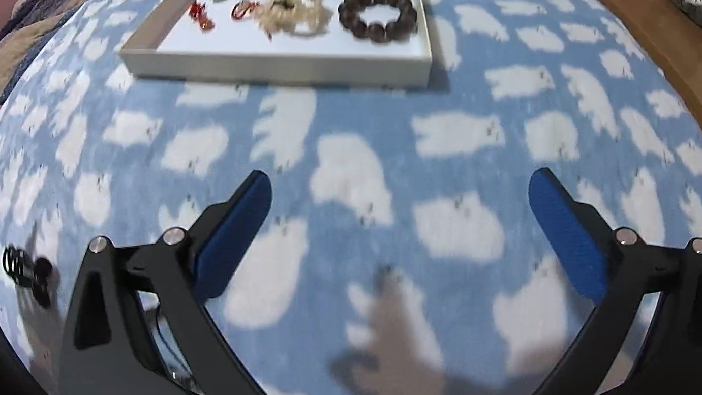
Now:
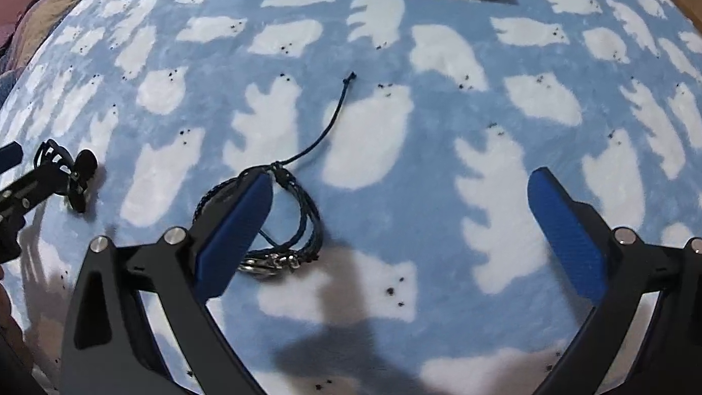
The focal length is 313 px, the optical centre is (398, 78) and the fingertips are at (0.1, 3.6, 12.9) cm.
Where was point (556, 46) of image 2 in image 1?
[488, 151]
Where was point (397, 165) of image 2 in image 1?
[290, 310]
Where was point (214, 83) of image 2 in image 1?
[133, 199]
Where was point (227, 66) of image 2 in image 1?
[144, 180]
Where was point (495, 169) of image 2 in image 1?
[390, 316]
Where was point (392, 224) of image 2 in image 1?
[286, 363]
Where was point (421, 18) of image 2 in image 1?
[331, 124]
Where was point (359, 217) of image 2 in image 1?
[257, 355]
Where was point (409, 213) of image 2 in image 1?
[302, 355]
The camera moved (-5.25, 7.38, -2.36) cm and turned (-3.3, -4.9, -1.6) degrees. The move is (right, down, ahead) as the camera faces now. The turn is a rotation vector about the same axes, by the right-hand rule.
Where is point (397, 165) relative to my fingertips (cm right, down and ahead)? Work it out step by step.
In image 1: (290, 310)
Lens distortion: too large to triangulate
Estimated depth ~ 17.1 cm
Right of the camera ~ 0.0 cm
Down from the camera ~ 4.9 cm
From the fingertips = (right, down, depth) - fingertips = (0.0, 4.9, 17.1) - (0.1, 3.6, 12.9) = (-0.1, 1.3, 4.2) cm
Between the fingers? no
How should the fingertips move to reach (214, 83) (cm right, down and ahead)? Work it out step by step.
In image 1: (133, 199)
Lens distortion: too large to triangulate
Estimated depth ~ 20.6 cm
Right of the camera ~ -13.8 cm
Down from the camera ~ 0.4 cm
From the fingertips = (right, down, depth) - fingertips = (-13.8, 0.4, 20.6) - (0.1, 3.6, 12.9) = (-13.9, -3.2, 7.7) cm
Between the fingers? no
